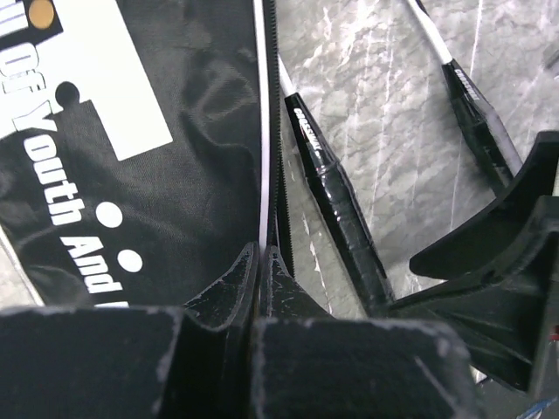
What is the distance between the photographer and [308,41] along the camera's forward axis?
0.221 m

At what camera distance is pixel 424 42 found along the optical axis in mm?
248

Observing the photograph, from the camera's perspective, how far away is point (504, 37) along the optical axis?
0.271 metres

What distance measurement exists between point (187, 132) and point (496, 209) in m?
0.181

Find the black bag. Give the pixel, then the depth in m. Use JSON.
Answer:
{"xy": [175, 148], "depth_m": 0.181}

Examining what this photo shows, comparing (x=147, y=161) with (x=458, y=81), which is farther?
(x=458, y=81)

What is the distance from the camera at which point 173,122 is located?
18.0cm

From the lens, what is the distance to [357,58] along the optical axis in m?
0.233

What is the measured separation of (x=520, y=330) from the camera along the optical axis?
16.6 cm

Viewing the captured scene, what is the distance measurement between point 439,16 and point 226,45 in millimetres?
172

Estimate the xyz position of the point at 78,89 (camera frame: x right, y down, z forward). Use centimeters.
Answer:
(-10.3, -6.3, 17.4)

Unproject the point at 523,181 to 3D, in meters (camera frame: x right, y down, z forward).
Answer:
(0.133, -0.017, 0.183)

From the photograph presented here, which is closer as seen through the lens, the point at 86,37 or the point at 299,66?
the point at 86,37

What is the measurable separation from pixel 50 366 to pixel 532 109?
368mm

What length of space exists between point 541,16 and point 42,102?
0.371m

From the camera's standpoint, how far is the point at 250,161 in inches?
7.01

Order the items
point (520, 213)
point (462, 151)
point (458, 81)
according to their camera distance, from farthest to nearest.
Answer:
point (462, 151), point (458, 81), point (520, 213)

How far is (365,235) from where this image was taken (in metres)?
0.228
